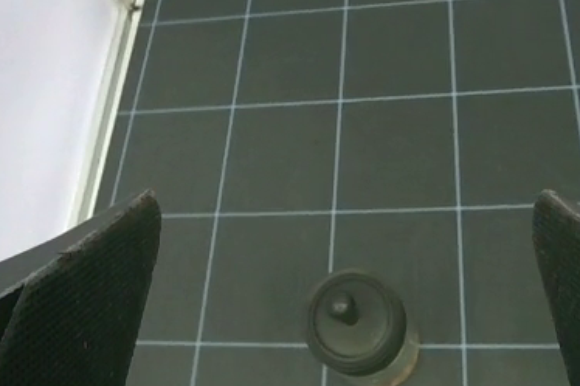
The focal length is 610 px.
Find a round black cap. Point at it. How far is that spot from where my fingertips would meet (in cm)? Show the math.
Where the fingertips would meet: at (345, 211), depth: about 14.9 cm
Round black cap: at (355, 318), depth: about 35.0 cm
Ahead = object depth - fingertip depth = 35.0 - 14.9 = 20.1 cm
Right of the fingertips: about 0.1 cm
Down from the fingertips: about 8.6 cm
Straight-line distance = sqrt(ahead^2 + right^2 + down^2) = sqrt(20.1^2 + 0.1^2 + 8.6^2) = 21.9 cm
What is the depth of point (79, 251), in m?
0.107
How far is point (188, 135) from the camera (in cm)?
57.2
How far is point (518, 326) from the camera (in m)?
0.446
